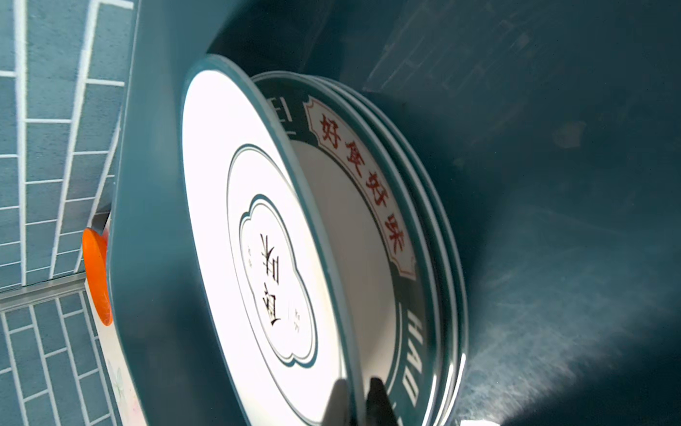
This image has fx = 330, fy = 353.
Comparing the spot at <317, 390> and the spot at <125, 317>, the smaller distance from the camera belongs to the spot at <317, 390>.
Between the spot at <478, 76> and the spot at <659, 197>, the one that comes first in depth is the spot at <659, 197>.
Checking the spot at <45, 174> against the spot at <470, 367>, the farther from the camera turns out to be the spot at <45, 174>.
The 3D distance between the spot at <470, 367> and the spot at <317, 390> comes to 6.3 centimetres.
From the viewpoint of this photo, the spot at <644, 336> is 9.3 centimetres away.
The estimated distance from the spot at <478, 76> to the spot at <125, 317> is 27.3 centimetres.
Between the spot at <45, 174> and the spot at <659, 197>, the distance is 56.6 centimetres.
